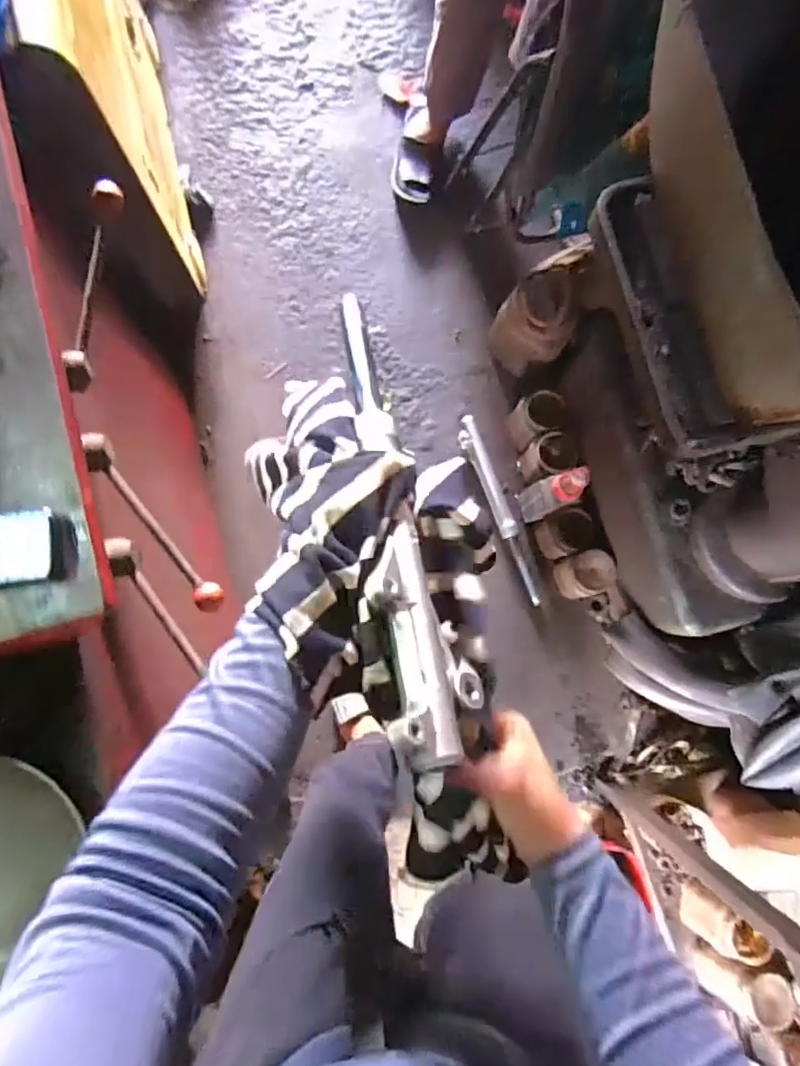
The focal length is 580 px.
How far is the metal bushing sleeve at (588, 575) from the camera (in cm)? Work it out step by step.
Edges: (555, 586), (615, 563)
Physical span: about 14.0 cm
Apparent span = sqrt((615 - 555)^2 + (586 - 563)^2) = 64 px
Depth = focal length * physical span / apparent span = 580 * 14.0 / 64 = 126.9 cm
